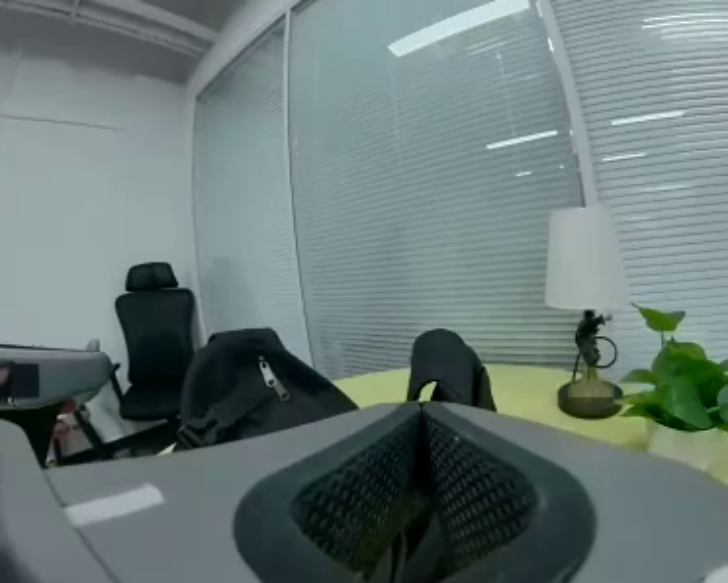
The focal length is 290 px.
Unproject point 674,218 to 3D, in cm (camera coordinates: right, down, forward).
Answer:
(73.1, -15.4, 45.4)

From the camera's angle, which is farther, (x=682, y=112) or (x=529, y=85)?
(x=529, y=85)

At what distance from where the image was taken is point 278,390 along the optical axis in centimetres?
34.0

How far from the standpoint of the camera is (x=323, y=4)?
1.035 metres

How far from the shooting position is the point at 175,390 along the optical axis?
5.721 feet

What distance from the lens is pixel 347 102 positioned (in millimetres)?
1010

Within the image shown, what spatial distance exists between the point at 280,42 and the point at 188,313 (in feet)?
5.738

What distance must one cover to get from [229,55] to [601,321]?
7.560 feet

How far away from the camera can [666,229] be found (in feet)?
1.548

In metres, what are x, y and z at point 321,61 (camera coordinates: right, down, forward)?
(-0.223, -0.979, 1.069)

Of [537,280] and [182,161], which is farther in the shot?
[182,161]

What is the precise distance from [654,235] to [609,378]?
386 mm

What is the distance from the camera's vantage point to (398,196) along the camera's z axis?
93.3cm

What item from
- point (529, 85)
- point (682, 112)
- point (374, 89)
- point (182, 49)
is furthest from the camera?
point (182, 49)

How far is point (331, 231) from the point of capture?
1.134m

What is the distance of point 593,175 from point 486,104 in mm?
374

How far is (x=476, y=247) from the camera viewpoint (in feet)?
2.612

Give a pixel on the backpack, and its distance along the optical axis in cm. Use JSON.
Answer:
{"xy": [235, 382], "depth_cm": 32.0}
